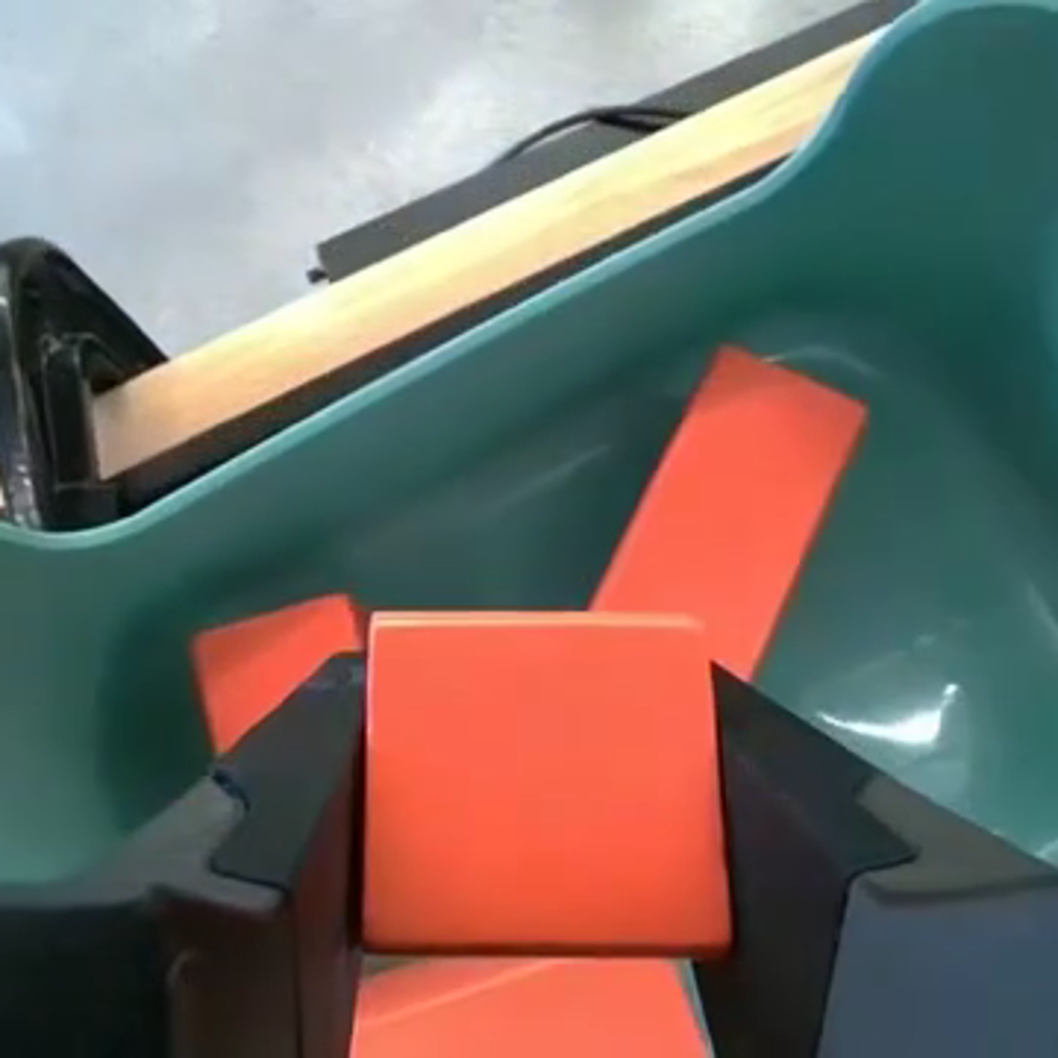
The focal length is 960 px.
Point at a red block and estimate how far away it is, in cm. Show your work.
Location: (712, 545)
Edge pixels: (655, 472), (810, 543)
Apparent size = √((810 - 655)² + (543 - 472)²) = 170 px
Physical size ≈ 2.8 cm
Distance from the camera = focal length × physical size / apparent size = 960 × 2.8 / 170 = 15.8 cm
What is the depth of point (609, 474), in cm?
19.1
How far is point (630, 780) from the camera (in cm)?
8.1
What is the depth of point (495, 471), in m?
0.189
